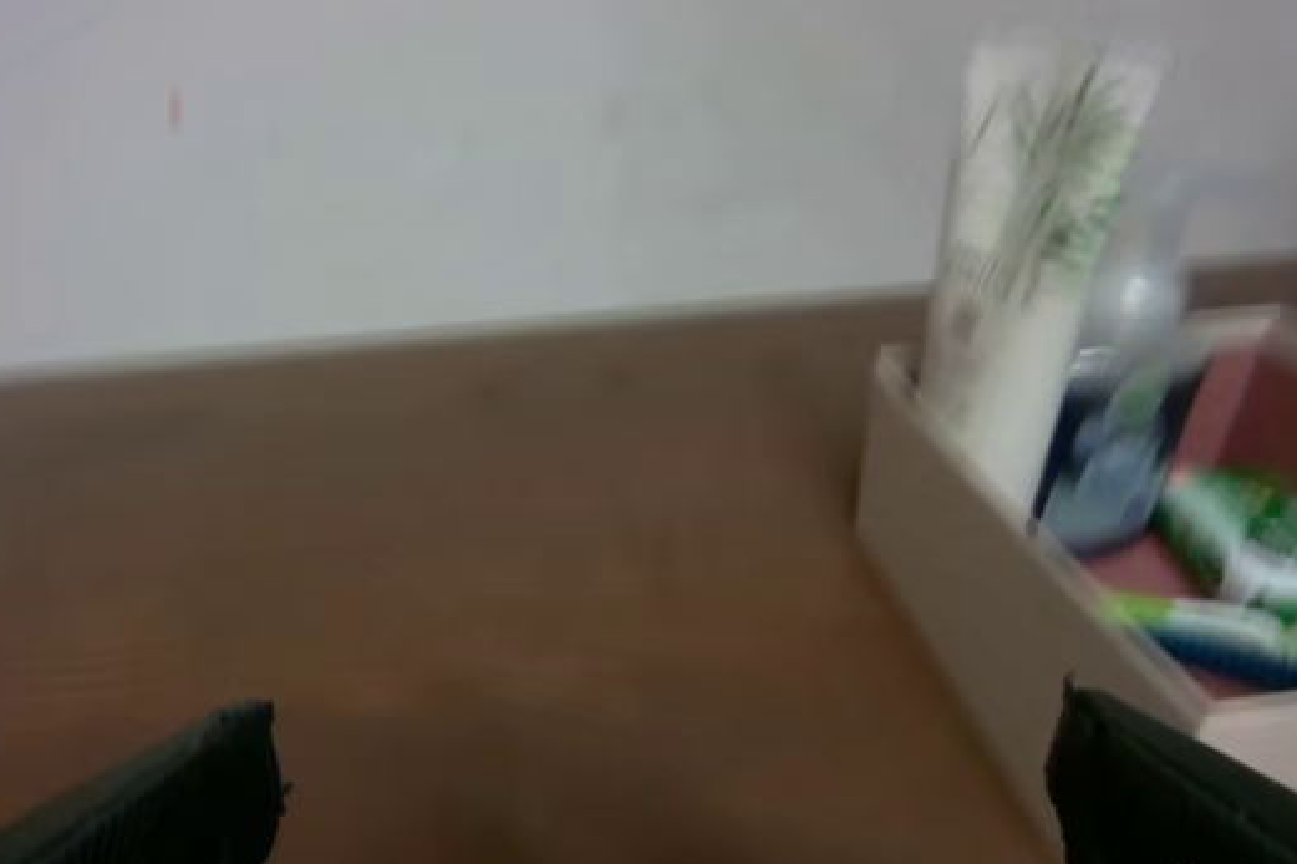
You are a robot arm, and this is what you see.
Operator: Exchanging the green packet near (1265, 556) with the white Pantene tube, does the white Pantene tube travel toward the image's left or right side?
Robot: right
Operator: Measuring each object's horizontal distance from the right edge of the image, which is closer, the green packet near (1265, 556) or the white Pantene tube?
Robot: the green packet
Operator: If this photo were rotated 180 degrees, which would then sit nearer the top edge, the green packet near (1265, 556) or the white Pantene tube?
Robot: the green packet
